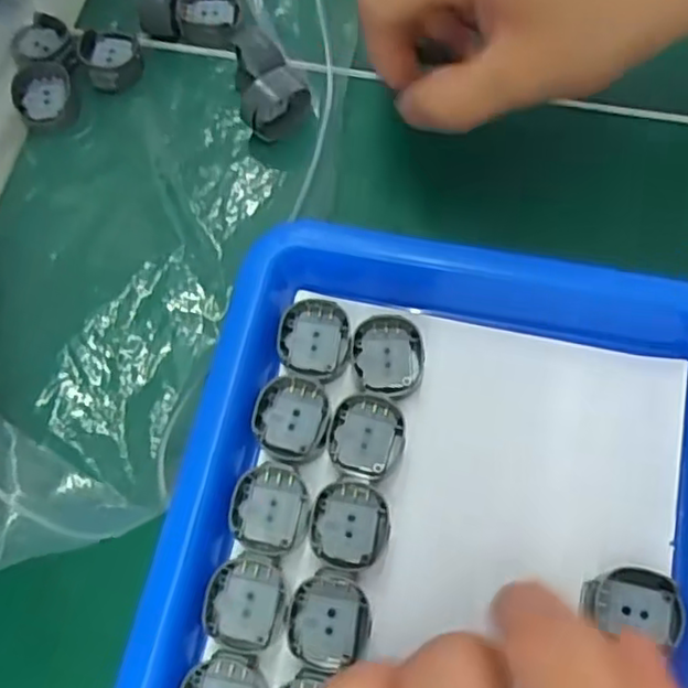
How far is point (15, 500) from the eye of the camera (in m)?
0.20

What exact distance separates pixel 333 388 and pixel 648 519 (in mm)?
112

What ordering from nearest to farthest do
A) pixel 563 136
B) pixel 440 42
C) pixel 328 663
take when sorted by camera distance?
pixel 328 663
pixel 440 42
pixel 563 136

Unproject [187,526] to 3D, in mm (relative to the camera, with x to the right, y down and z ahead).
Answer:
(-52, 60, 244)

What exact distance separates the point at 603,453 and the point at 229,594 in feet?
0.43

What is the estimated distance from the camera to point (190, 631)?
0.24 meters

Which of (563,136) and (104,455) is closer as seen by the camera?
(104,455)

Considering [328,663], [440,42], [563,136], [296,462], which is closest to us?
[328,663]

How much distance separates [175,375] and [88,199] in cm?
8.7

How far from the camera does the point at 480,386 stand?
25.9 cm

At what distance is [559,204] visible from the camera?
33.1cm

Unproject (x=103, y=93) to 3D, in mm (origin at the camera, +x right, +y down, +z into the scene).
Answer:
(-106, -110, 324)

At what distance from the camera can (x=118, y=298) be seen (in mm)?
280

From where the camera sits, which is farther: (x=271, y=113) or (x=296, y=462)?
(x=271, y=113)

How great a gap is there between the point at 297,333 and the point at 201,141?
0.11 m

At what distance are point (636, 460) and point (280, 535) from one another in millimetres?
121

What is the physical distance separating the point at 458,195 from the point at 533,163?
0.115ft

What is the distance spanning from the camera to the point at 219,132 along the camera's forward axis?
0.32 meters

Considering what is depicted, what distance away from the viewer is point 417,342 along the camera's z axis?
0.26 m

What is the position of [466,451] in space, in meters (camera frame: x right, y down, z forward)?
(0.042, 0.037, 0.253)

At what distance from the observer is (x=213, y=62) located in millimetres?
331

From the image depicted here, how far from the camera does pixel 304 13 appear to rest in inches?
12.44
